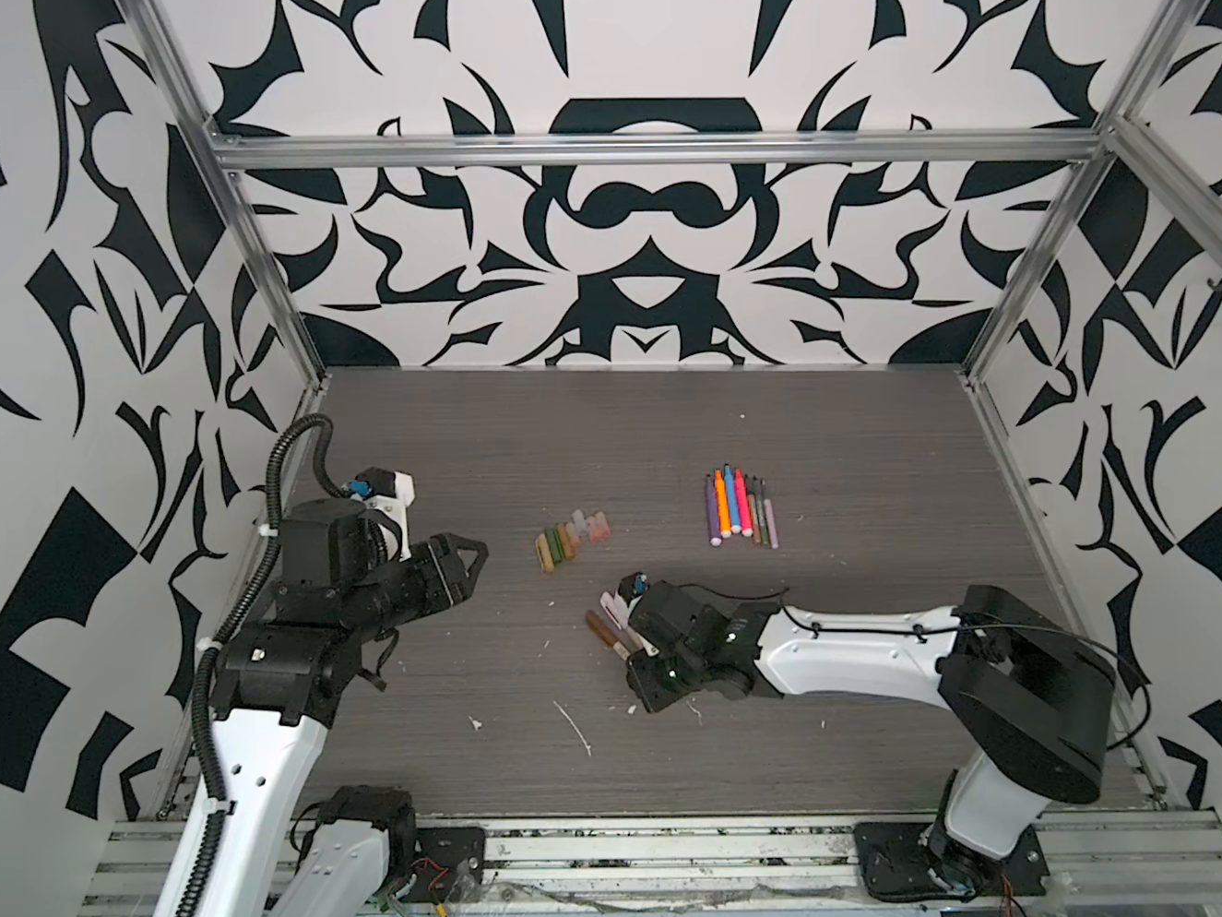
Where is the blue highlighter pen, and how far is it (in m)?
(735, 527), 1.019 m
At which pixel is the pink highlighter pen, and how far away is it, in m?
(745, 528), 1.018 m
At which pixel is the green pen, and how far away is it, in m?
(760, 489), 1.059 m
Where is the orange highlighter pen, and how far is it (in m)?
(722, 523), 1.021 m
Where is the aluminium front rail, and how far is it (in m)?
(525, 863), 0.764 m
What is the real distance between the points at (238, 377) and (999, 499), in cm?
120.7
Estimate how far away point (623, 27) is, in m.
0.85
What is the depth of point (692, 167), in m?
0.99
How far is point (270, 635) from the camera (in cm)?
49.6
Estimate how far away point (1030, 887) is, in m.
0.73
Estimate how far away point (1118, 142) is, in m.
0.90
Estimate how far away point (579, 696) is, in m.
0.87
